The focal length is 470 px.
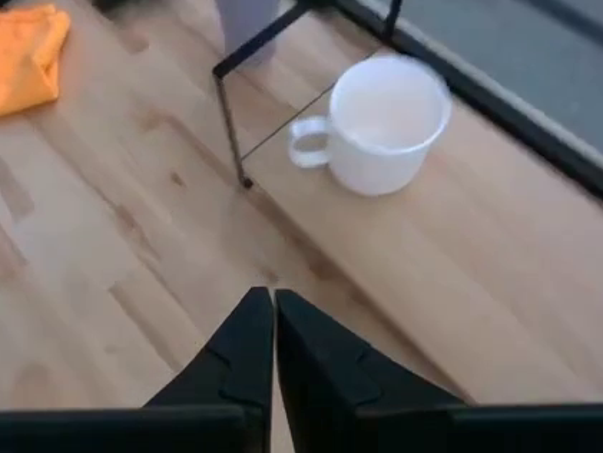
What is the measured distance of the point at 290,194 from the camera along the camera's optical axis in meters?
0.430

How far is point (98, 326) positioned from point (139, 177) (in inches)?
6.37

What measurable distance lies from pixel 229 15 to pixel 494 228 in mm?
324

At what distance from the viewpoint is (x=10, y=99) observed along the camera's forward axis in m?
0.501

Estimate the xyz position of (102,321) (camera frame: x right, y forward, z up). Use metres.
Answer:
(-0.193, 0.429, -0.092)

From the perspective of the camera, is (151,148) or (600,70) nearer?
(151,148)

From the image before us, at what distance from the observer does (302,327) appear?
0.280 feet

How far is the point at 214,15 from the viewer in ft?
1.850

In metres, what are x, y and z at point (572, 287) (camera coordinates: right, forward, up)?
(0.217, 0.408, -0.049)

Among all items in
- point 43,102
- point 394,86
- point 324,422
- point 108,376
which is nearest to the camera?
point 324,422

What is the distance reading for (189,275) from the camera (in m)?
0.448

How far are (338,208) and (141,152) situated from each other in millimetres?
229

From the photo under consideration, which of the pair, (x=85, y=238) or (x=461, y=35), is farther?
(x=461, y=35)

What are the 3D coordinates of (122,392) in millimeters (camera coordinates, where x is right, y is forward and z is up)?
(-164, 407, -152)

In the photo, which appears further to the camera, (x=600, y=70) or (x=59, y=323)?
(x=600, y=70)

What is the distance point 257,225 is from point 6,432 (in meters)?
0.438

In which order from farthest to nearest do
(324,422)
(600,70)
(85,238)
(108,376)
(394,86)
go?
(600,70) → (85,238) → (108,376) → (394,86) → (324,422)

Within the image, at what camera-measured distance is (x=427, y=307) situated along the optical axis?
398 millimetres

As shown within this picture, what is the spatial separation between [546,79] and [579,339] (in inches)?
53.72

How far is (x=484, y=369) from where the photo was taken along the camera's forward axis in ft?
1.254

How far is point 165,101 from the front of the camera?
1.701 ft

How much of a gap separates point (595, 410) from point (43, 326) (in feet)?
1.575

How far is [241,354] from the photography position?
71 mm
